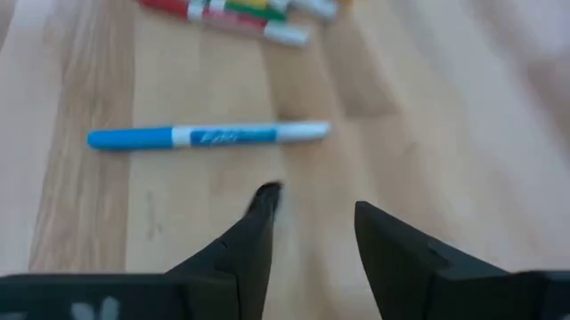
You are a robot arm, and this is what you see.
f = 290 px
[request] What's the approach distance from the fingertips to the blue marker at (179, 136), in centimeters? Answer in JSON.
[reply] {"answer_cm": 6.2}
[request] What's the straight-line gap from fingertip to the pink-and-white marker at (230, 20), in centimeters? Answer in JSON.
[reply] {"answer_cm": 16.4}
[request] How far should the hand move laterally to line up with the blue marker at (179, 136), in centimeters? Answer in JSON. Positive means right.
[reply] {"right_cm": -7.1}
